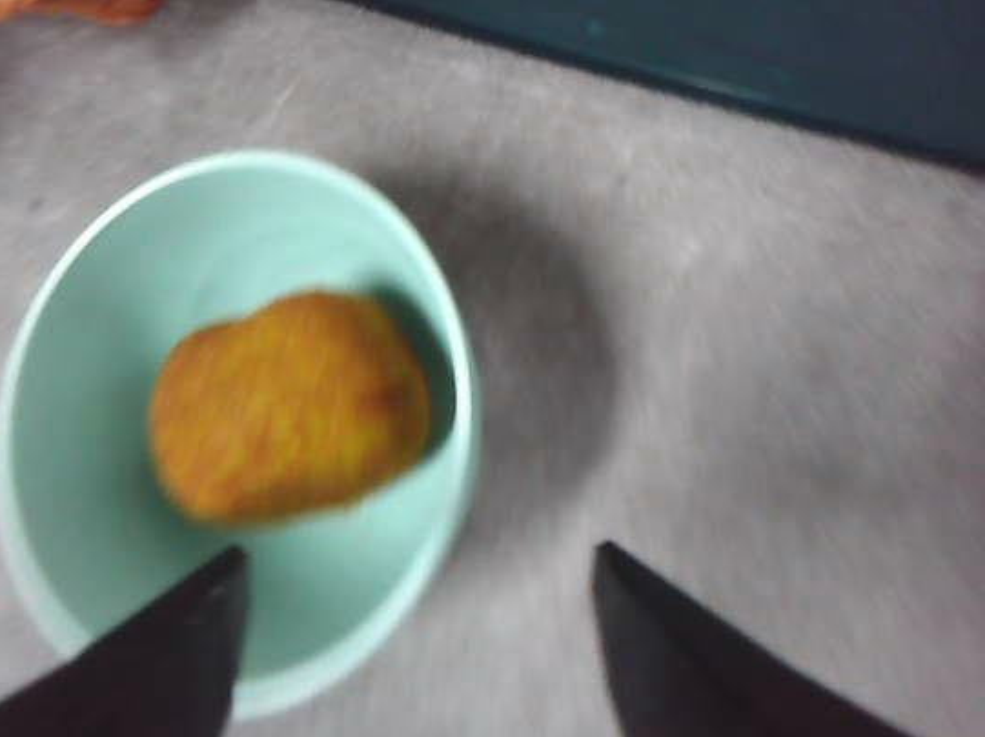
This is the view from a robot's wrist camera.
For someone facing the lens head-on, which arm, left or right, would have to reach across their body to touch the teal bowl located at x=230, y=232?
left
Sliding the camera sideways to get the brown oval fruit located at x=290, y=408 out of the shot quickest, which way should it move, left or right?
right
